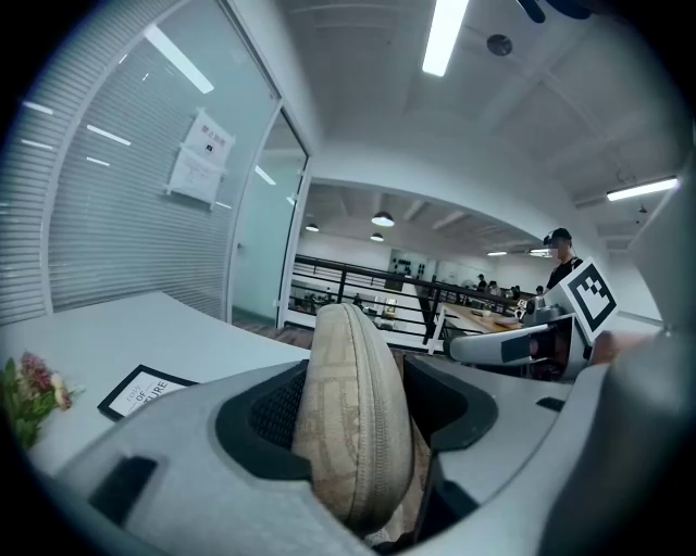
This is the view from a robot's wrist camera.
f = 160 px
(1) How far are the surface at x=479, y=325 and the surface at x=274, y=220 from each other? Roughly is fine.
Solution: 2.3 m
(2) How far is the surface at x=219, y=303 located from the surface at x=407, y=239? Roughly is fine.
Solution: 3.9 m
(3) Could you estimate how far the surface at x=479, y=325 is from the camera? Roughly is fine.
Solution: 1.2 m
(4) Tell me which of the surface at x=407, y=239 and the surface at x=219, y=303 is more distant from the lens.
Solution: the surface at x=407, y=239
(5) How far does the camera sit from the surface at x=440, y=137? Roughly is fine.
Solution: 1.9 m
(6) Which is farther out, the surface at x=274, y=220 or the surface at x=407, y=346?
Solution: the surface at x=407, y=346
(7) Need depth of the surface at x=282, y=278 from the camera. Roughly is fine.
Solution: 2.0 m
